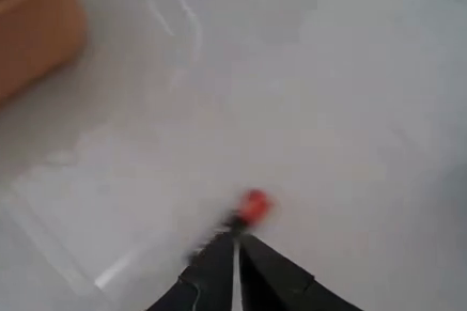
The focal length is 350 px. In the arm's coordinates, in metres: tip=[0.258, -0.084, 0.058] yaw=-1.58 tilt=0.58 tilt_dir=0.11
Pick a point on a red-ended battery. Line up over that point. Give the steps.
Red-ended battery: pixel (246, 211)
Going straight down, the gripper lands at: (232, 252)
Gap right in the picture ≈ 0.007 m
Gap up in the picture ≈ 0.020 m
Picture right, in the arm's axes = (cos(yaw), sin(yaw)) = (cos(-1.58), sin(-1.58)) = (-0.009, -1.000)
Picture up, in the arm's axes = (-sin(yaw), cos(yaw)) = (1.000, -0.009)
Move = gap right · picture right + gap up · picture up = 0.007 · (-0.009, -1.000) + 0.020 · (1.000, -0.009) = (0.020, -0.007) m
New position = tip + move = (0.258, -0.084) + (0.020, -0.007) = (0.278, -0.091) m
Distance to move = √(0.020² + (-0.007)²) = 0.021 m
Lined up before the move (within 0.02 m)? 0.021 ≥ 0.02, so no
